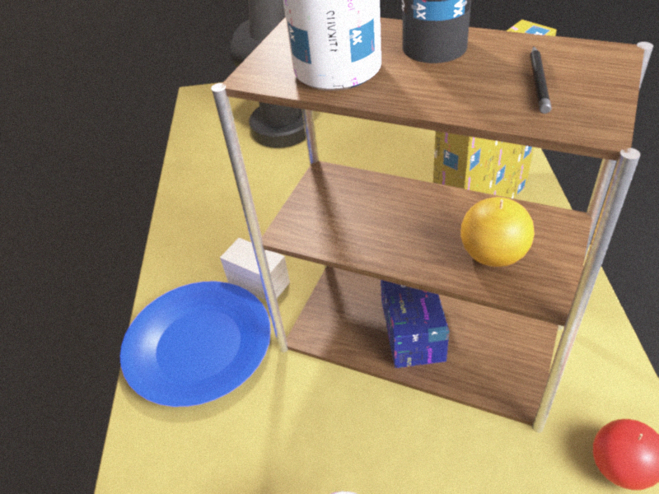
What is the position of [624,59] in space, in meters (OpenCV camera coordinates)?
(0.255, -0.162, 0.520)

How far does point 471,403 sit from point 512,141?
0.402 m

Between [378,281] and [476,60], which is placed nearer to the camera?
[476,60]

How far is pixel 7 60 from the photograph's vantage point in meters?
3.048

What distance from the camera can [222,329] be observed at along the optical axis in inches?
34.37

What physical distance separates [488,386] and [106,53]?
283.2 centimetres

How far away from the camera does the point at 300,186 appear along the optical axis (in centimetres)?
75.7

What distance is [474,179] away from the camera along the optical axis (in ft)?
2.830

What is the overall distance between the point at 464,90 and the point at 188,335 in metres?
0.548

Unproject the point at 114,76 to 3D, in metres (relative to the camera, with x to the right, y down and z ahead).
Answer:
(-1.009, -0.800, 2.834)

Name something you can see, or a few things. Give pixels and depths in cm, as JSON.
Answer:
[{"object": "box", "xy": [414, 325], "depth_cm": 75.8}, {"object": "pen", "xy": [539, 81], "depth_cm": 49.2}]

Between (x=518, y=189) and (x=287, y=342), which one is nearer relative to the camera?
(x=287, y=342)

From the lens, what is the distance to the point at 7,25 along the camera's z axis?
333.8 centimetres

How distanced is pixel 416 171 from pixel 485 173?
0.220 m

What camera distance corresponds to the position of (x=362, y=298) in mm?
885

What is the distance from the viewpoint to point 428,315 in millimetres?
766

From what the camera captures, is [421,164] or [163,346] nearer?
[163,346]

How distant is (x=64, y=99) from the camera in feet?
8.965
